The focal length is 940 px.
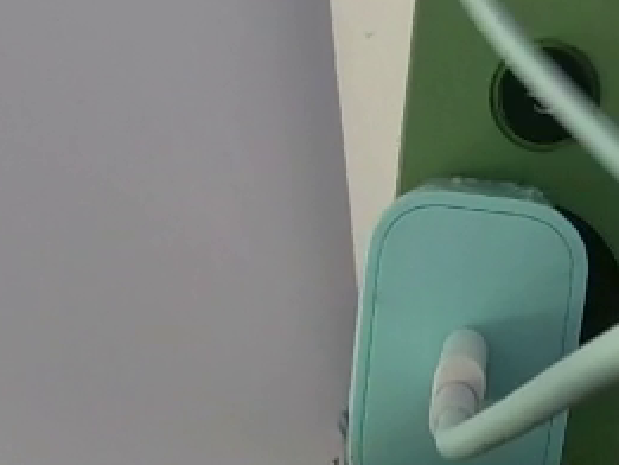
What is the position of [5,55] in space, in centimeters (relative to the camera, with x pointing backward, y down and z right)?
(-47.2, -7.9, -13.7)

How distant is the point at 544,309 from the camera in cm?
11.2

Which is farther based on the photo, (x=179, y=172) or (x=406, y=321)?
(x=179, y=172)

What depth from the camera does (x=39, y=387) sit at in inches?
21.19

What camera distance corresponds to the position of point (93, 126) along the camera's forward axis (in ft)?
1.622

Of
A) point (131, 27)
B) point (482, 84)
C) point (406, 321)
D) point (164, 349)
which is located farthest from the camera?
point (164, 349)

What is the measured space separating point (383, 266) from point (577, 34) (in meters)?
0.047

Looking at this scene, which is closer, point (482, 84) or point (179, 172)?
point (482, 84)

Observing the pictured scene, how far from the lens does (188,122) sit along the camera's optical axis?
1.655 feet

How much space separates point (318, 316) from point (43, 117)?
187mm

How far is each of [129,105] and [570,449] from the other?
0.389 metres

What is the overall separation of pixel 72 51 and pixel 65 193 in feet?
0.232

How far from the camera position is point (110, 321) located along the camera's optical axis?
0.535m

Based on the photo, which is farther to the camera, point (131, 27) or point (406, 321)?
point (131, 27)

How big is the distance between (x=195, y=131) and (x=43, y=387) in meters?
0.167

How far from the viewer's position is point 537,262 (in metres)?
0.112

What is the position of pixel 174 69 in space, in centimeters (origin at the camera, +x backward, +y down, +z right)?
(-49.3, -7.8, -6.4)

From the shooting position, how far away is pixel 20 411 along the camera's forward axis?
0.541 m

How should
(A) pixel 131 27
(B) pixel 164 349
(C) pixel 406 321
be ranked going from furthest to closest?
(B) pixel 164 349 > (A) pixel 131 27 > (C) pixel 406 321

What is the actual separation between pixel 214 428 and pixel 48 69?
8.97 inches

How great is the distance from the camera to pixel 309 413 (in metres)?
0.595

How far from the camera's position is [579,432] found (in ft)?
0.459

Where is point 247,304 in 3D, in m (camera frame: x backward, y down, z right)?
(-0.554, 0.043, -0.035)
